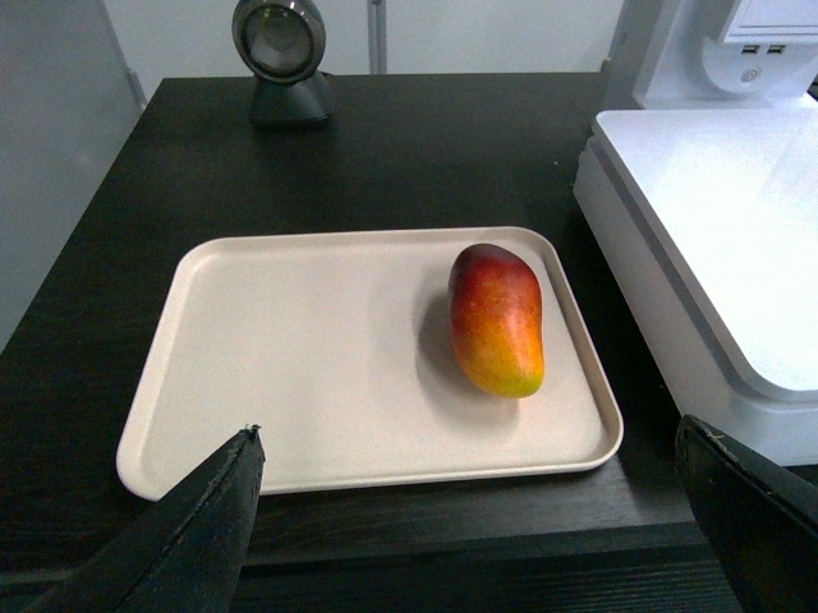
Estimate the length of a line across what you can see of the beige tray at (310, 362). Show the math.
Real size ≈ 30.3 cm
Edges: (142, 371), (594, 348)
Apparent size = √((594 - 142)² + (371 - 348)²) = 453 px
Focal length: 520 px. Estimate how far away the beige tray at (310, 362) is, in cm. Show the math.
Distance from the camera = focal length × real size / apparent size = 520 × 30.3 / 453 = 34.8 cm
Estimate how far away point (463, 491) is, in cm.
29.9
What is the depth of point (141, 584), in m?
0.06
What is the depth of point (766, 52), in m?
0.47
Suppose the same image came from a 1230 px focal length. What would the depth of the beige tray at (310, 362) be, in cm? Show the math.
Distance from the camera = focal length × real size / apparent size = 1230 × 30.3 / 453 = 82.3 cm
